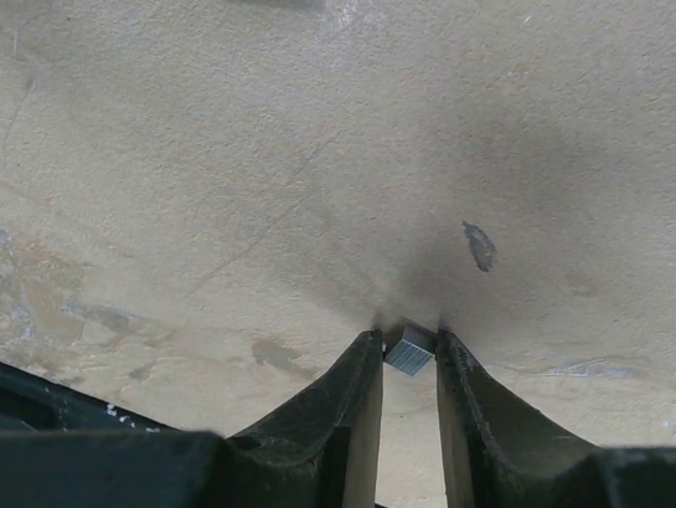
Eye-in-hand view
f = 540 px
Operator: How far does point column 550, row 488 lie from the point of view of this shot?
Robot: Relative to the camera, point column 550, row 488 sits at a depth of 4 centimeters.
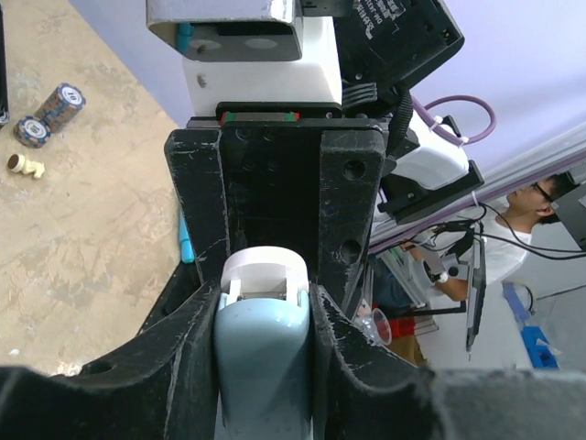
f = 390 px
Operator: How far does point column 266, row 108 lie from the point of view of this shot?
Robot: Relative to the camera, point column 266, row 108 sits at a depth of 16 centimeters.
